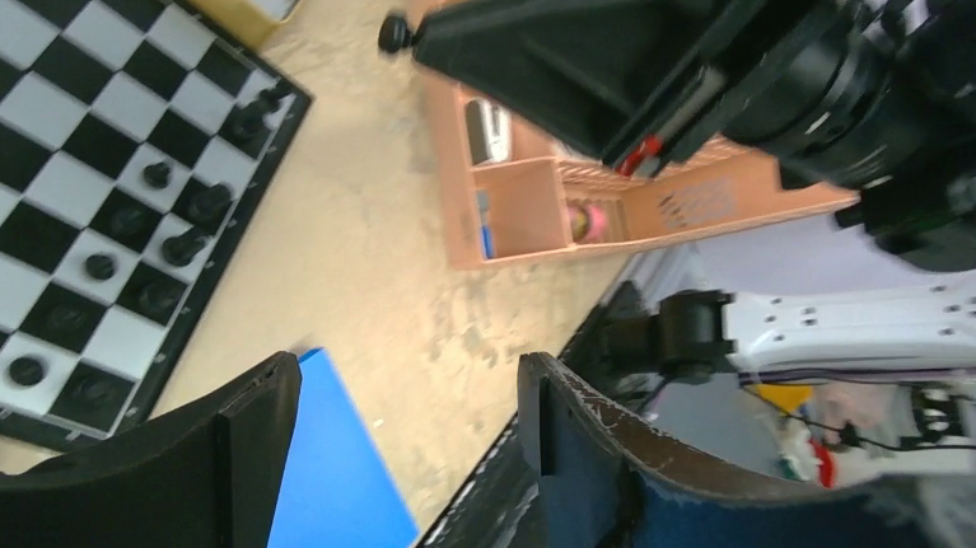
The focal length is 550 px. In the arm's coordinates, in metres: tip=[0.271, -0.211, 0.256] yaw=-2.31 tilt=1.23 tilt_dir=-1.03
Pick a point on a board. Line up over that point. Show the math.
Board: at (97, 121)
Where the gripper would land: (177, 403)
Gap right in the picture ≈ -0.069 m
Gap up in the picture ≈ 0.154 m
Picture right, in the arm's axes = (cos(yaw), sin(yaw)) = (cos(-2.31), sin(-2.31)) = (-0.674, -0.739)
Picture up, in the arm's axes = (-sin(yaw), cos(yaw)) = (0.739, -0.674)
Move = gap right × picture right + gap up × picture up = -0.069 × (-0.674, -0.739) + 0.154 × (0.739, -0.674) = (0.160, -0.053) m
New position = tip + move = (0.271, -0.211) + (0.160, -0.053) = (0.431, -0.264) m
Length of the move = √(0.160² + (-0.053)²) = 0.169 m
Lined up to begin with (within 0.02 m)? 0.169 ≥ 0.02, so no
